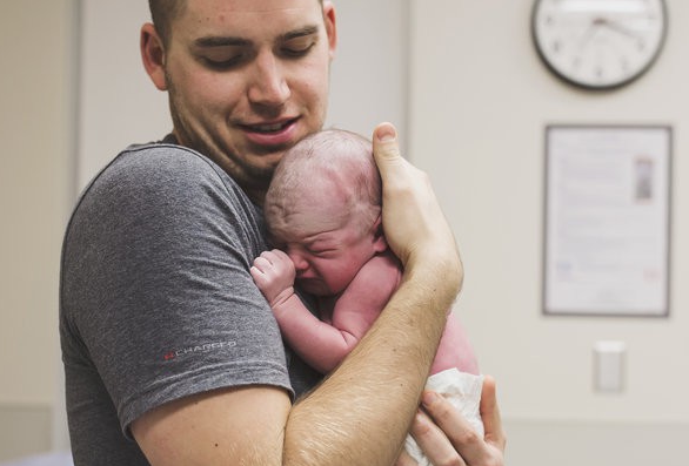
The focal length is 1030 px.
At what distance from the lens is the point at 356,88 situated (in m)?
2.92

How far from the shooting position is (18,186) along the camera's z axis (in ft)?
9.57

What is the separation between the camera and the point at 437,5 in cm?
279

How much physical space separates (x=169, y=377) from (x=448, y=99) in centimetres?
214

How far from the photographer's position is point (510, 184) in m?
2.78

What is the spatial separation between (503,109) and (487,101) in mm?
50

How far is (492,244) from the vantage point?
9.11ft

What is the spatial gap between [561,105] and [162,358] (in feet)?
7.17

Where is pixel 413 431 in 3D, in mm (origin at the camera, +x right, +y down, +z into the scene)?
(62, 179, 922)

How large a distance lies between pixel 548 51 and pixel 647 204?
490 millimetres

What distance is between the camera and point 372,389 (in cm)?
80

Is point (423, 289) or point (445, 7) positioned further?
point (445, 7)

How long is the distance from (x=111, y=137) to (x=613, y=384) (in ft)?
5.16

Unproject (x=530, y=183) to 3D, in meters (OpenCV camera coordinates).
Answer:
(0.50, -0.13, 2.77)

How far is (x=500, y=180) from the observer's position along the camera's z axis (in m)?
2.78

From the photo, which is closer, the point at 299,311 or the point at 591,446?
the point at 299,311

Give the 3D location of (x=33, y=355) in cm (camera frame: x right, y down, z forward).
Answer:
(-88, 35, 289)

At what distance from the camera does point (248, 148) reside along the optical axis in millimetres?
975

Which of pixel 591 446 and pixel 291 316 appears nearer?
pixel 291 316

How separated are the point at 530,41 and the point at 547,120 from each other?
0.72 ft

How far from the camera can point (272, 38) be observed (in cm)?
93
